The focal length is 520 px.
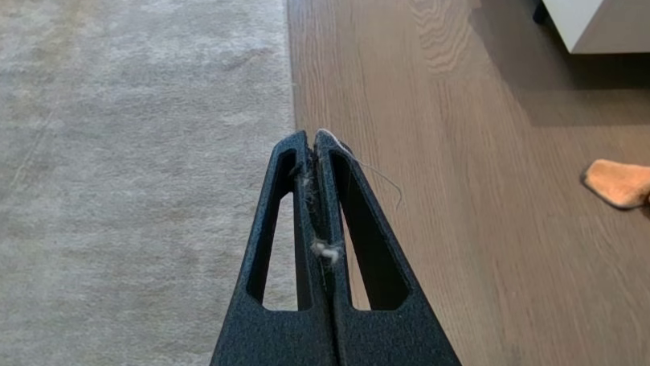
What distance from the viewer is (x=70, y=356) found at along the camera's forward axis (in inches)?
26.82

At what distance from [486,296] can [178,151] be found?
1.778ft

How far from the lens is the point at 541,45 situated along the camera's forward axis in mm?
1110

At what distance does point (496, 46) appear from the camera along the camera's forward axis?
1099 millimetres

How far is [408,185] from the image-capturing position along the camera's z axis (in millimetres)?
889

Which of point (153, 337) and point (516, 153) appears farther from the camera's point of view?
point (516, 153)

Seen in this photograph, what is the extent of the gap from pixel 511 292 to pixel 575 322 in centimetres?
9.2

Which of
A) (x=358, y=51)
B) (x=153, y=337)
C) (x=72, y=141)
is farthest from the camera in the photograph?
(x=358, y=51)

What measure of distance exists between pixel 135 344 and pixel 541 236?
0.634 metres

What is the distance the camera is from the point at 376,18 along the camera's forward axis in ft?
3.675

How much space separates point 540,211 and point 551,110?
0.232 meters

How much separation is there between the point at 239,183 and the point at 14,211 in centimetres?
36.5

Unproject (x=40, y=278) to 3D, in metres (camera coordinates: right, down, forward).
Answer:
(-0.425, 0.144, 0.734)

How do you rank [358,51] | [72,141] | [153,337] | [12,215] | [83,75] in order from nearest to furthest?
1. [153,337]
2. [12,215]
3. [72,141]
4. [83,75]
5. [358,51]

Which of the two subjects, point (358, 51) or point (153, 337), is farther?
point (358, 51)

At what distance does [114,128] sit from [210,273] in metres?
0.337

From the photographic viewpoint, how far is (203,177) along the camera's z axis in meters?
0.856

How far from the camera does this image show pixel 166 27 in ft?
3.439

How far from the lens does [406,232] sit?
838 millimetres

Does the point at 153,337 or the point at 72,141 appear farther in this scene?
the point at 72,141

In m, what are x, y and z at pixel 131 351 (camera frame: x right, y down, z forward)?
(-0.267, 0.232, 0.691)

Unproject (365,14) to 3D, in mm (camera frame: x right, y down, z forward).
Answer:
(85, -360, 1124)

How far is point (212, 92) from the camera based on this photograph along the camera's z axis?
37.82 inches
